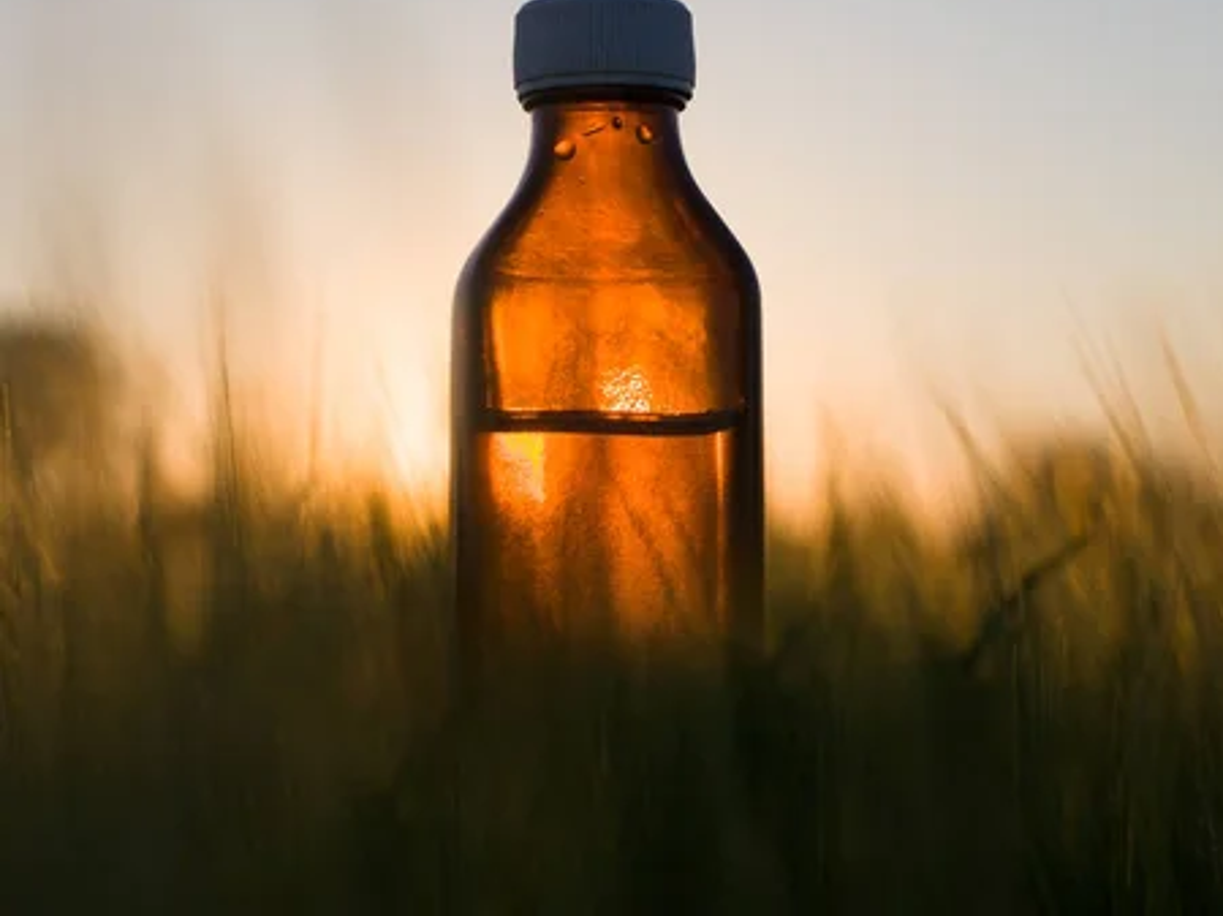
What's the depth of the white plastic cap at (x=604, y=42) in this frame? Roughly is fine. Reply in plain English. Answer: Estimated at 0.49 m.
How much distance lies between the bottle neck at (x=607, y=131) and the white plastic cap at (x=604, y=42), point to point? Roughly is fine. Reply in plain English. Answer: Around 0.02 m.
Depth to the brown glass bottle at (x=604, y=362), please. Roughly is fine. Reply in plain English. Answer: Somewhere near 0.50 m.
